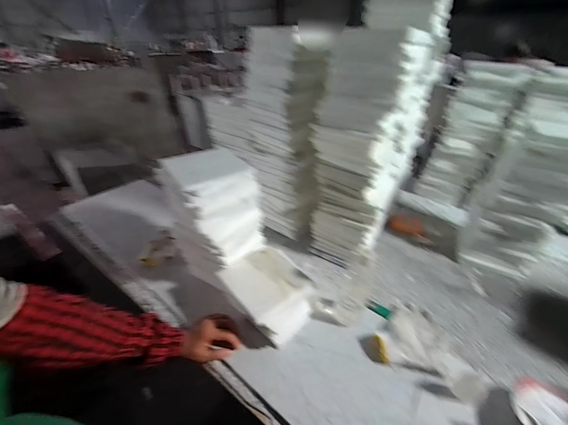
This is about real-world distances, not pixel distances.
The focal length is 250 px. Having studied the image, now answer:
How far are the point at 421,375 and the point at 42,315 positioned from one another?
2.179ft

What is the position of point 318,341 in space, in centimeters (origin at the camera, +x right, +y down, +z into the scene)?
(7.4, 28.2, 55.5)

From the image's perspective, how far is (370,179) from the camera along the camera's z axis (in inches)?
23.28

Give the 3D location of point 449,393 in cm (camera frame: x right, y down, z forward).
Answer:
(30.8, 33.8, 47.3)

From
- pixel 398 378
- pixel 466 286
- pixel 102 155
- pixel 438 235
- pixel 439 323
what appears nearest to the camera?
pixel 398 378

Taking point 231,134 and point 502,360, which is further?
point 231,134

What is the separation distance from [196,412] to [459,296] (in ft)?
3.662

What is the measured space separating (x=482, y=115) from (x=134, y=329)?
1.120 metres

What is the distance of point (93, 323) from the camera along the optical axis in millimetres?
429

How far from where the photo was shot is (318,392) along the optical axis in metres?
0.477

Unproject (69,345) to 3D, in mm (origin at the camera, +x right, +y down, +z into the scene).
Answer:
(-345, 214, 409)

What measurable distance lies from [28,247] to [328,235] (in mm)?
1963

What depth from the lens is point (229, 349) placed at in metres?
0.531

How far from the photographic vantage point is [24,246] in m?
1.595

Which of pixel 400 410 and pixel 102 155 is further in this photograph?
pixel 102 155

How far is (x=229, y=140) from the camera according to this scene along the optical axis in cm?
81.0

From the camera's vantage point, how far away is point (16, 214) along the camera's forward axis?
1.731 meters

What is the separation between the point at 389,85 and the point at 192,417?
137.5cm

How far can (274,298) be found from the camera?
0.521 m

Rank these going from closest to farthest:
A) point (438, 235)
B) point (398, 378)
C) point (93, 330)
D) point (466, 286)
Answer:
point (93, 330) < point (398, 378) < point (466, 286) < point (438, 235)

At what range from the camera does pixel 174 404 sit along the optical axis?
42.84 inches

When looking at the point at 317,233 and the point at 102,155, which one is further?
the point at 102,155

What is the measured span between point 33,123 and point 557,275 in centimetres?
322.0
